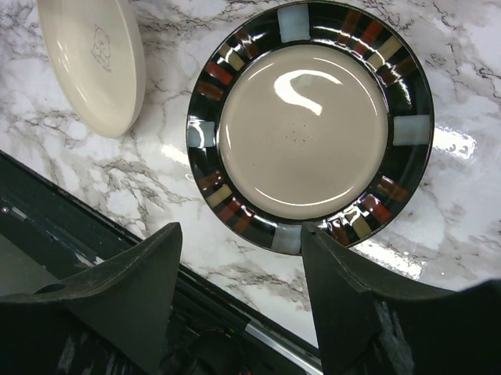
The black-rimmed plate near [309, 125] — depth? A rough figure will do. approx. 29 centimeters
Is the tool tip left of the black-rimmed plate? Reply YES or NO. YES
